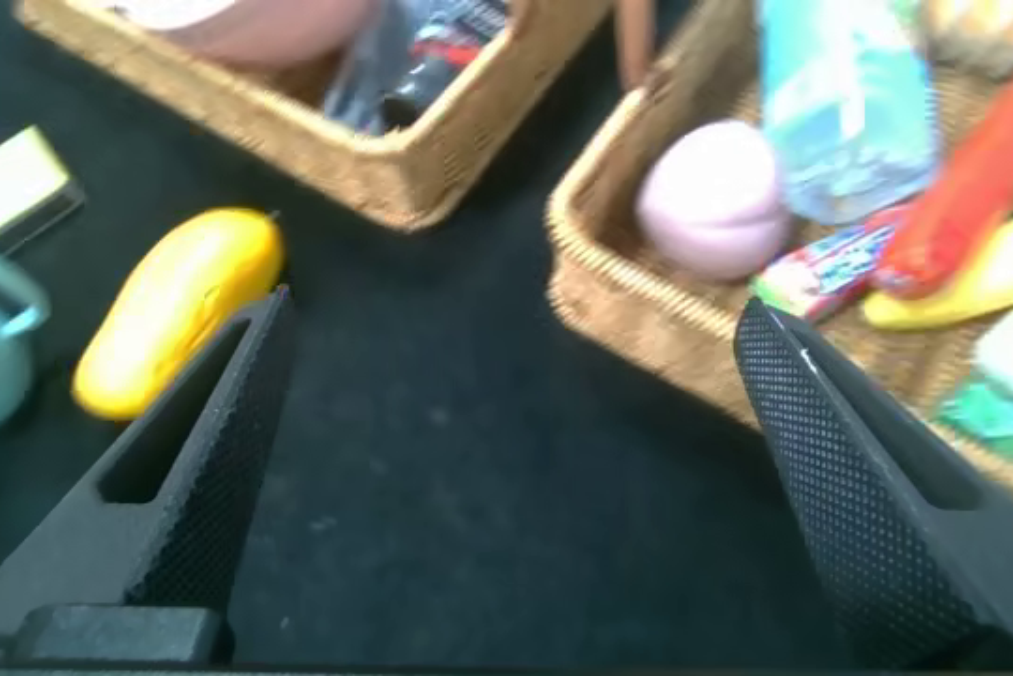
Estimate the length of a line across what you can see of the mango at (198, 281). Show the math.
Actual span ≈ 12.7 cm
Opposite edges: (74, 399), (269, 215)
Span in pixels = √((269 − 74)² + (399 − 215)²) = 268 px
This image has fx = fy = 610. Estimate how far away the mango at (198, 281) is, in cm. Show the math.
Distance = focal length × actual span / span in pixels = 610 × 12.7 / 268 = 28.9 cm
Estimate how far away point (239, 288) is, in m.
0.293
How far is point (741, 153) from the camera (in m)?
0.259
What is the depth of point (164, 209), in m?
0.362
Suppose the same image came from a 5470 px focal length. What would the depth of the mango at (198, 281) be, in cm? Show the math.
Distance = focal length × actual span / span in pixels = 5470 × 12.7 / 268 = 259.2 cm
